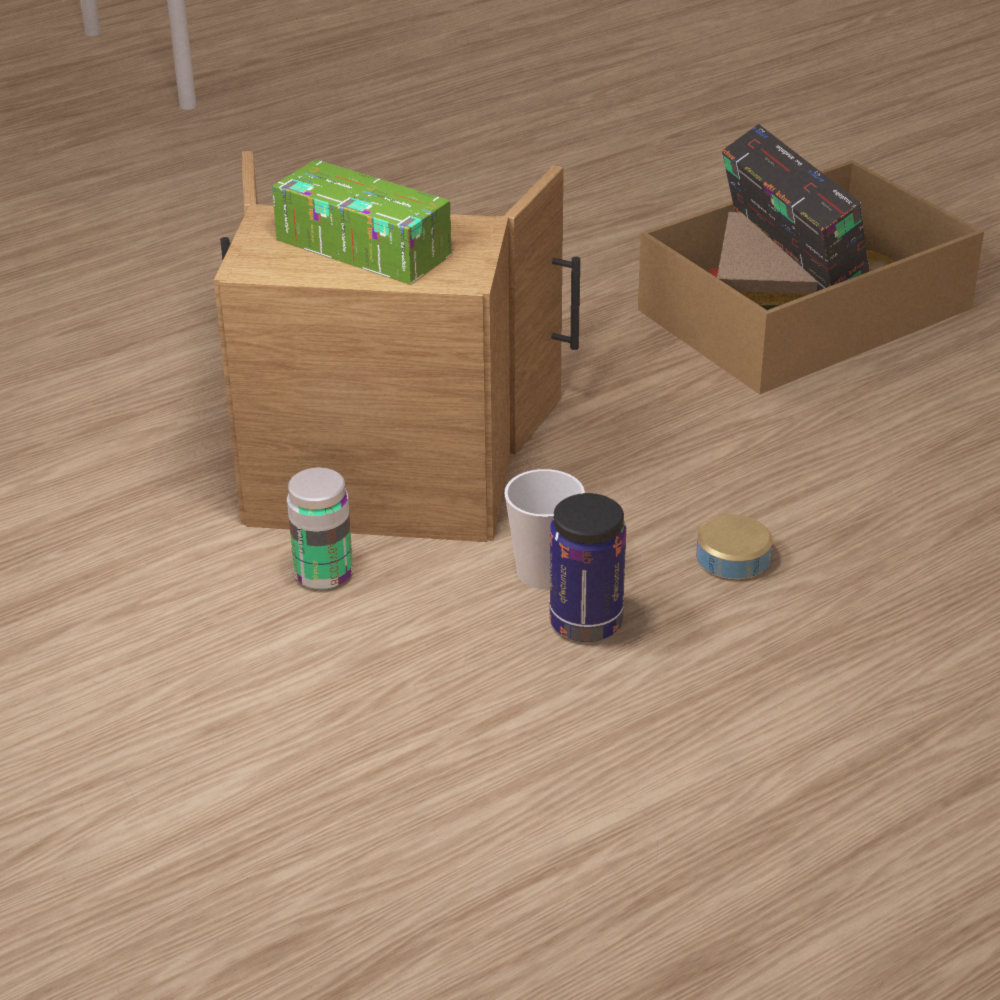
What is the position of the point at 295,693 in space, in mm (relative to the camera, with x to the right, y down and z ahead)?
(-215, 204, 2008)

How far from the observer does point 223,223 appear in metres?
2.851

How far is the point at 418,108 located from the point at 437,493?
118.1 centimetres

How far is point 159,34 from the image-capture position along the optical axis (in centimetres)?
343.2

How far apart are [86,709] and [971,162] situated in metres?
1.711

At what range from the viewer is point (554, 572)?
2034 millimetres

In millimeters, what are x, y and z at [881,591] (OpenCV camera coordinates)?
(427, 102, 2135)

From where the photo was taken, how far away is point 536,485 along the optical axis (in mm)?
2144

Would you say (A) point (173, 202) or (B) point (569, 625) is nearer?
(B) point (569, 625)

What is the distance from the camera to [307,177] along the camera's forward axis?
209.7cm

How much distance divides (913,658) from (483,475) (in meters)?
0.515

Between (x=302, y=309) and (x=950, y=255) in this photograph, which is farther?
(x=950, y=255)

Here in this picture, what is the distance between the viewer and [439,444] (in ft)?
7.022

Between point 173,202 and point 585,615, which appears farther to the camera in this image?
point 173,202

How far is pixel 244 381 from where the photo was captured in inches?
83.51

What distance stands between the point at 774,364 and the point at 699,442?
163 millimetres

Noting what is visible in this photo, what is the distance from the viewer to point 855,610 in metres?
2.109
